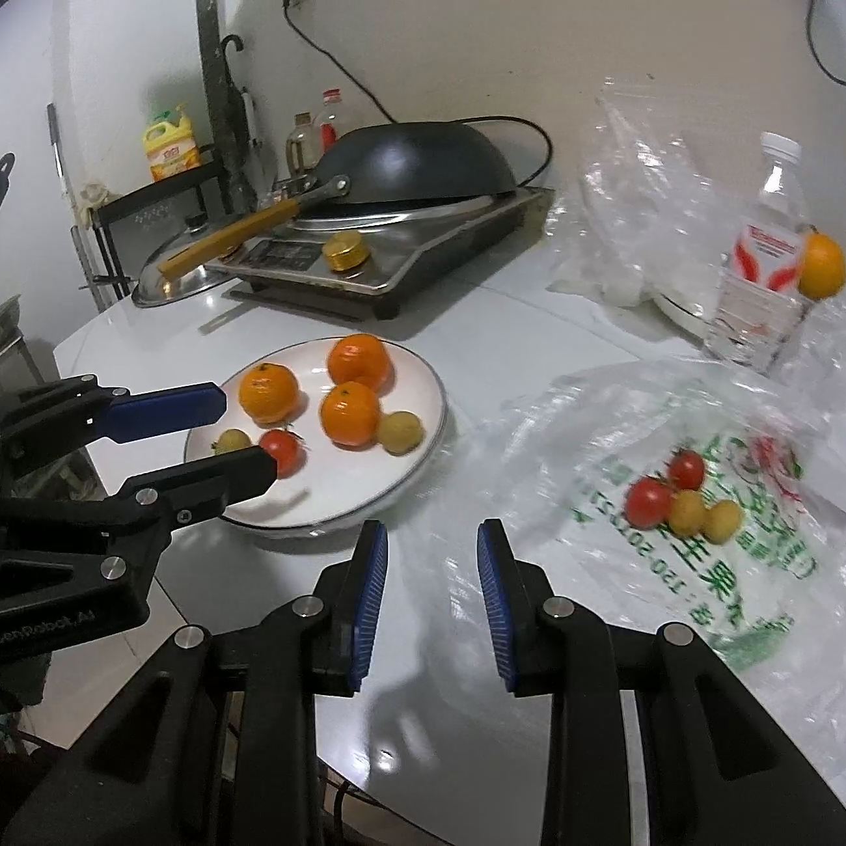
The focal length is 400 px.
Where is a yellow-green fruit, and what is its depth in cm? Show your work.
Pixel: (400, 431)
Edges: (379, 443), (421, 420)
Apparent size = √((421 − 379)² + (443 − 420)²) = 48 px
True size ≈ 2.9 cm
Distance = focal length × true size / apparent size = 400 × 2.9 / 48 = 24.2 cm
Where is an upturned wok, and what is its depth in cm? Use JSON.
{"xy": [410, 159], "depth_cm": 40.2}
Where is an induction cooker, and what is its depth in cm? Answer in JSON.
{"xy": [386, 274], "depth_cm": 31.3}
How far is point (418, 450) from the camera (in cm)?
24.2
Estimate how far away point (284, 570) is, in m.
0.20
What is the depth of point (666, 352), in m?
0.33
